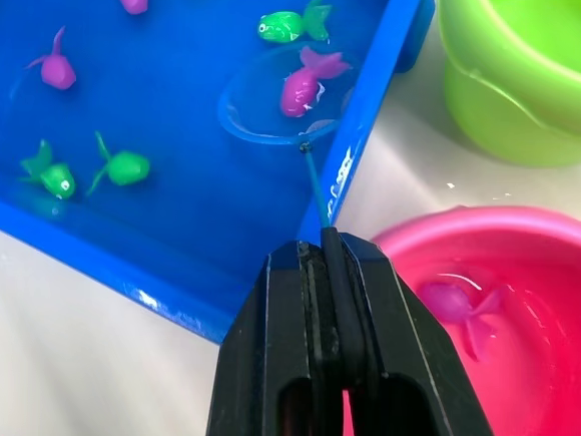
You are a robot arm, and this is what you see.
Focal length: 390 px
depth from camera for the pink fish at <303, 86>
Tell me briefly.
That's 191 millimeters.
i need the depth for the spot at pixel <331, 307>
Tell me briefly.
Estimated at 67 millimeters.
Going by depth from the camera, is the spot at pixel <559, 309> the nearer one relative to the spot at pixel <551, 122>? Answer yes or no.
no
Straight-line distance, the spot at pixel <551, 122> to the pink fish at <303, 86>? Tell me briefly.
110 millimeters
